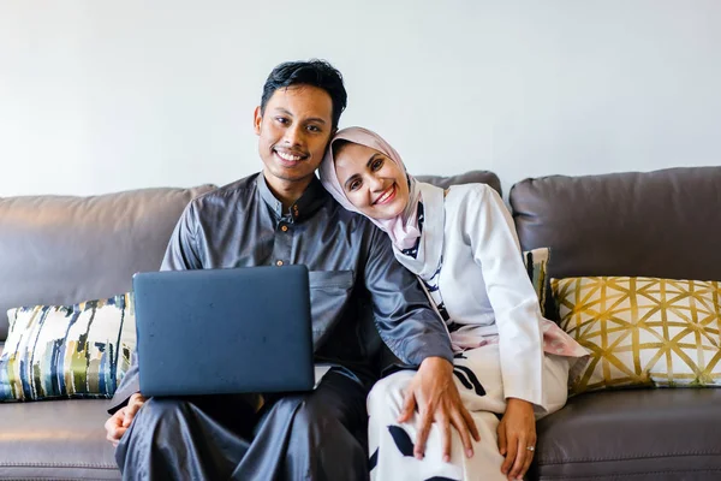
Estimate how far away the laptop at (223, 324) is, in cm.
130.8
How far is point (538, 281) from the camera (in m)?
1.799
